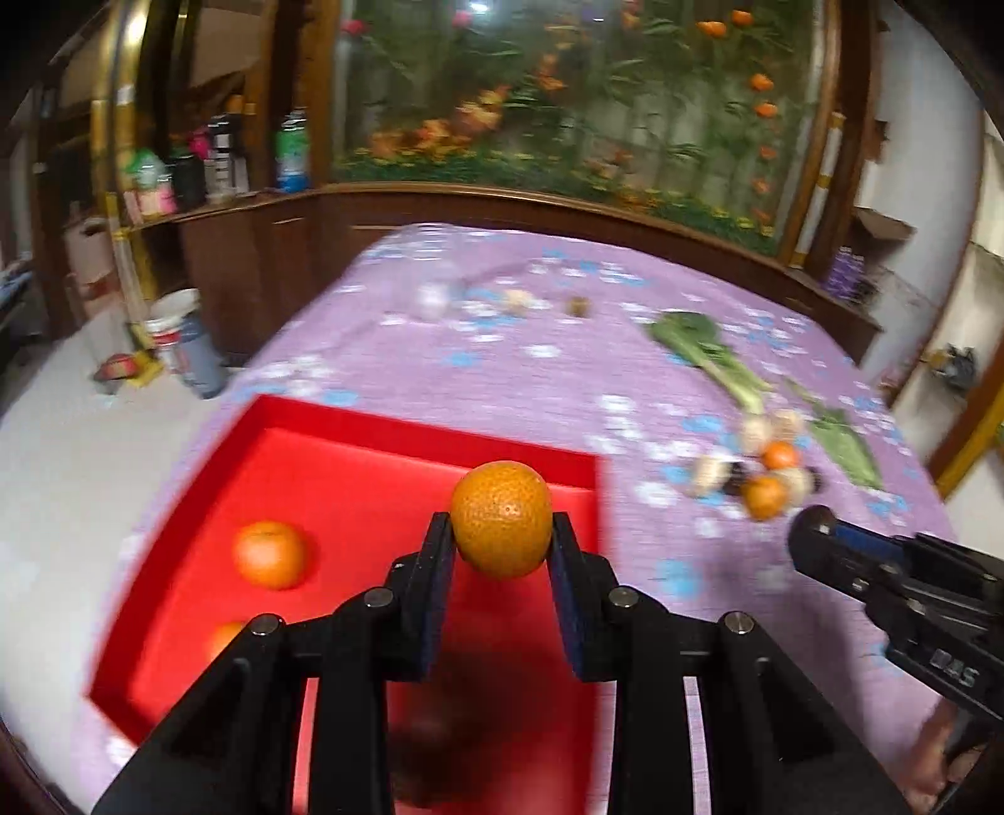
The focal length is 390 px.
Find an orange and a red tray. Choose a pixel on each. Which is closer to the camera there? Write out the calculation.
Orange: pixel (500, 504), depth ≈ 10.2 cm
Red tray: pixel (361, 482), depth ≈ 22.4 cm
Depths: 10.2 < 22.4
Closer to the camera: orange
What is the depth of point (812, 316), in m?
1.134
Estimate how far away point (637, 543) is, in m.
0.217
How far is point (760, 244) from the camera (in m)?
1.127
